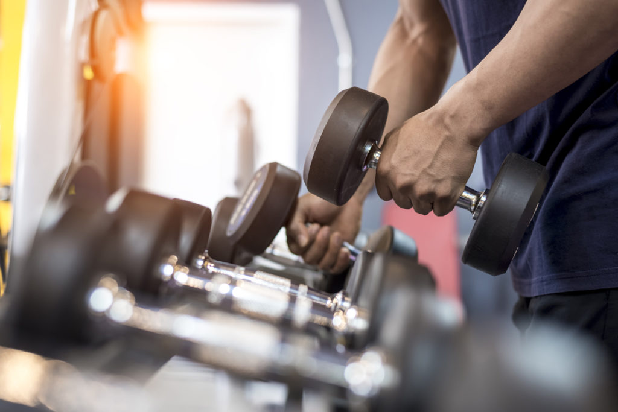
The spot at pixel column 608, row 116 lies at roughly 0.75 m from the camera.
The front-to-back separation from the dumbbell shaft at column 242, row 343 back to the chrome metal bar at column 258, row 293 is 0.13 m.
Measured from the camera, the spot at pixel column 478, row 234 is 0.70 m away.
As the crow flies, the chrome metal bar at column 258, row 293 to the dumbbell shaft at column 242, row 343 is 0.13 m.
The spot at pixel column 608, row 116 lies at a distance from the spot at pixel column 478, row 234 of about 0.20 m.
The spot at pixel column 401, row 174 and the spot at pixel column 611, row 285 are 0.25 m apart.
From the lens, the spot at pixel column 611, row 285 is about 0.74 m away.
